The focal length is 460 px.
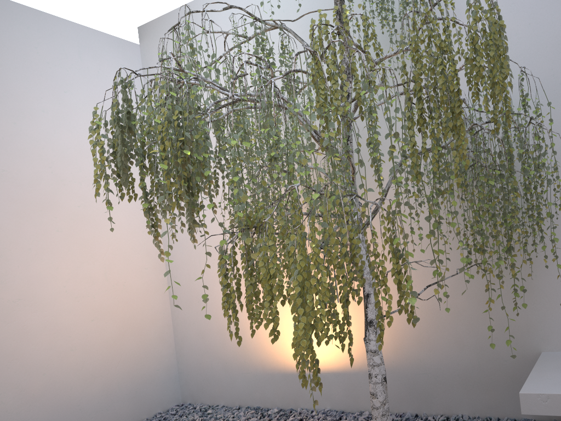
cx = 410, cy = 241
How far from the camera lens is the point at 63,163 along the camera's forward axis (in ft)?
11.3

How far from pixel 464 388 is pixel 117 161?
2314 millimetres

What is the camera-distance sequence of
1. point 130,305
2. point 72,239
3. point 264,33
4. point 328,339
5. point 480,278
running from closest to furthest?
1. point 328,339
2. point 264,33
3. point 480,278
4. point 72,239
5. point 130,305

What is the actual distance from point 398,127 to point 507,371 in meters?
1.74

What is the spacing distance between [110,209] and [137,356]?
2.44 meters

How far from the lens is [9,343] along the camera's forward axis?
3.03 meters

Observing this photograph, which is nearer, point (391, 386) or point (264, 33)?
point (264, 33)

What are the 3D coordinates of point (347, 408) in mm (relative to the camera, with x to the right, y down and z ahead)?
(-436, 1221, 3383)

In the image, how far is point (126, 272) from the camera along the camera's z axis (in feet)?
12.4

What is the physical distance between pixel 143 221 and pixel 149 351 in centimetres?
111

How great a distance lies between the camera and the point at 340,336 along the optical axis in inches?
67.3

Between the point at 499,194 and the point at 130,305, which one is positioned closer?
the point at 499,194

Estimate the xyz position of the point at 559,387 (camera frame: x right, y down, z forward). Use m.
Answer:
(0.71, 0.68, 2.15)

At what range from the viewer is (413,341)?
10.3 ft

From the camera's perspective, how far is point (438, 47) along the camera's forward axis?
165cm

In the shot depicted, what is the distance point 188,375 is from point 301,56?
2855mm

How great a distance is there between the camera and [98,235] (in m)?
3.62

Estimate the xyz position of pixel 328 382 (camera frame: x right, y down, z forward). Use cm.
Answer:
(-59, 105, 344)

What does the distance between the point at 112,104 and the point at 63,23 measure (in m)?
2.52

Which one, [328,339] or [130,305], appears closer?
[328,339]

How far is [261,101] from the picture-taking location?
5.82ft

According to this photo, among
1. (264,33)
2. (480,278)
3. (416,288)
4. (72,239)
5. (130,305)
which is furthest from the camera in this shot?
(130,305)

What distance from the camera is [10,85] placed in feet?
10.4
